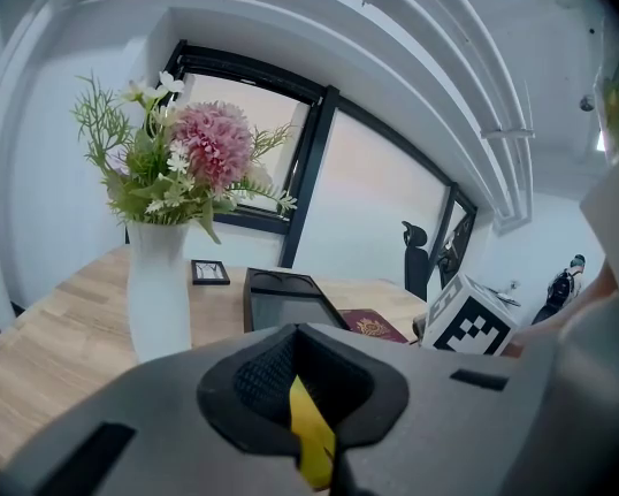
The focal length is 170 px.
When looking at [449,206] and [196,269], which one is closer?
[196,269]

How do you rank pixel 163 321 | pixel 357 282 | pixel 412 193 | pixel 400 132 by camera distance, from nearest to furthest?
pixel 163 321 → pixel 357 282 → pixel 400 132 → pixel 412 193

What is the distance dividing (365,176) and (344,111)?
472 mm

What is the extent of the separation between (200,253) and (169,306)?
2.795 feet

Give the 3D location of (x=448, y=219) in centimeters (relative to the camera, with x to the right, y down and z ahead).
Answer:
(155.2, -30.4, 167.5)

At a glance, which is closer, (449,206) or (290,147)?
(290,147)

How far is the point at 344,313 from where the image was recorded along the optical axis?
1.500 ft

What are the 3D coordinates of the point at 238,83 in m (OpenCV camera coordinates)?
(-0.380, -0.934, 0.699)

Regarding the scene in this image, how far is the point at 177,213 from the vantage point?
0.140m

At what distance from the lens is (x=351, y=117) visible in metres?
1.004

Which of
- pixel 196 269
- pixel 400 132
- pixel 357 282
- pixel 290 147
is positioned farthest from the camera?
pixel 400 132

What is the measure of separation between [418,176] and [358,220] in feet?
2.639

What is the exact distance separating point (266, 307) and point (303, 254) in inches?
30.92

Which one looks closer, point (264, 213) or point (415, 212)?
point (264, 213)

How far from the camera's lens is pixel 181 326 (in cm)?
19.5

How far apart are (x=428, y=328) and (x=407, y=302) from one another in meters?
0.750

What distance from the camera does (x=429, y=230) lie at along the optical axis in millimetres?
1698

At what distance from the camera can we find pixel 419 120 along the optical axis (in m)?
0.930

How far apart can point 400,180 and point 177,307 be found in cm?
161.7

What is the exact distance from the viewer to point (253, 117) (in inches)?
32.43

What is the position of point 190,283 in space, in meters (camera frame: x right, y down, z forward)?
(-0.339, 0.106, 0.429)

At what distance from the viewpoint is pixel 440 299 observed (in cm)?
17.1

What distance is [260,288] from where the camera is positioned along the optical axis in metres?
0.402
